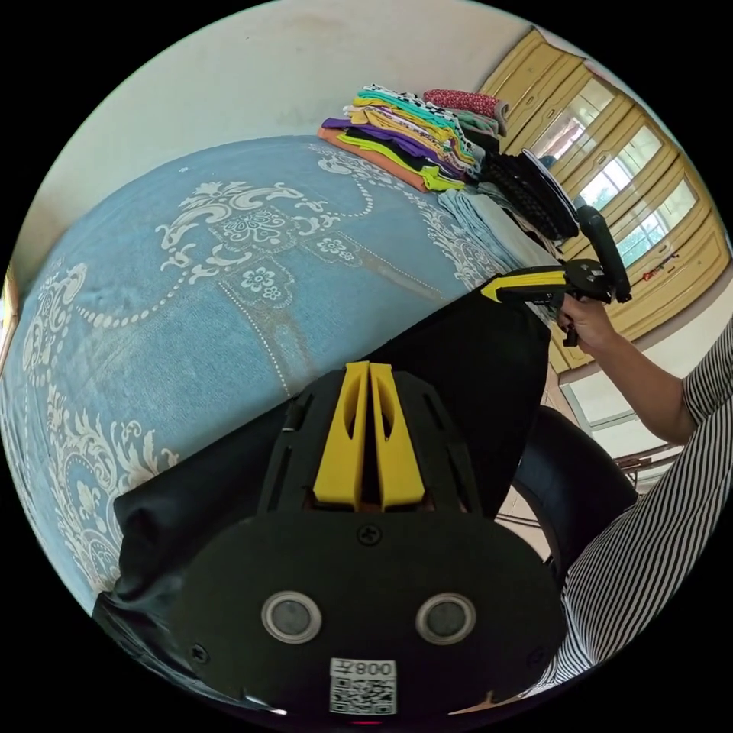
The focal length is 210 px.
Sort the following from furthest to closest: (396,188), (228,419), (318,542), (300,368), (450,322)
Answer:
(396,188) > (450,322) > (300,368) > (228,419) > (318,542)

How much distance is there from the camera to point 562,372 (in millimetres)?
2001

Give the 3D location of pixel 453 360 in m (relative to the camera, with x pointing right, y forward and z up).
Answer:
(0.144, 0.349, 0.023)

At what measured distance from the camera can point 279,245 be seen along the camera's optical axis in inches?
13.37

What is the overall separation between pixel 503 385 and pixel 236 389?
0.447 meters

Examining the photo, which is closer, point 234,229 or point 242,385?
point 242,385

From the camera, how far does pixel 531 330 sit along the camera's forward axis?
0.474 metres

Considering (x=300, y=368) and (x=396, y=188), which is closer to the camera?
(x=300, y=368)

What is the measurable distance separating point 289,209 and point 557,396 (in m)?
2.887

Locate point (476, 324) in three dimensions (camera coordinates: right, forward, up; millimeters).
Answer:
(224, 409, 104)

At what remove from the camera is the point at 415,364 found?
0.320 metres

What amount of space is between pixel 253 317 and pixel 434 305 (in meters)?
0.330

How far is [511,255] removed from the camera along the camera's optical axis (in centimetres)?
57.3

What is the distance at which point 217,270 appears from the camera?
283 mm

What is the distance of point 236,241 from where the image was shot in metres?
0.313

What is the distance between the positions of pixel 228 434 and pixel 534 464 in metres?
0.617

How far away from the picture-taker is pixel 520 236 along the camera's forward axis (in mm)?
681

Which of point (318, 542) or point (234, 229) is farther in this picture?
point (234, 229)

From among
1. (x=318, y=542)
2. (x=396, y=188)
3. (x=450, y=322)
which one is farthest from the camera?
(x=396, y=188)

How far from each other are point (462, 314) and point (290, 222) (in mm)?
410

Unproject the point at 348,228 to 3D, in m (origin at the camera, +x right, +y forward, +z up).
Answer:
(-0.044, 0.414, 0.323)

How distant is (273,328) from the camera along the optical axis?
0.285m

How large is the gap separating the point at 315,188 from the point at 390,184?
0.311m
